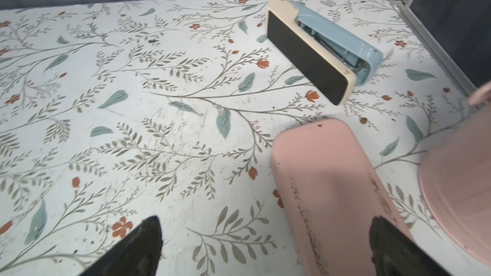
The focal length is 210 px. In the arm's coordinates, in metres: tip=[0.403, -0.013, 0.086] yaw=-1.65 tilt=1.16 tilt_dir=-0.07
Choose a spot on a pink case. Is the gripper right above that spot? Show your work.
Pink case: pixel (332, 192)
Where the gripper would land: (271, 254)
Gap right in the picture ≈ 0.043 m
Gap up in the picture ≈ 0.031 m
Picture right, in the arm's axes = (cos(yaw), sin(yaw)) = (cos(-1.65), sin(-1.65)) = (-0.079, -0.997)
Picture up, in the arm's axes = (-sin(yaw), cos(yaw)) = (0.997, -0.079)
Move = gap right * picture right + gap up * picture up = 0.043 * (-0.079, -0.997) + 0.031 * (0.997, -0.079) = (0.028, -0.045) m
Target = tip + move = (0.403, -0.013) + (0.028, -0.045) = (0.431, -0.058) m
Distance to move = sqrt(0.028^2 + (-0.045)^2) = 0.053 m
Lined up (within 0.02 m)? 0.053 >= 0.02, so no
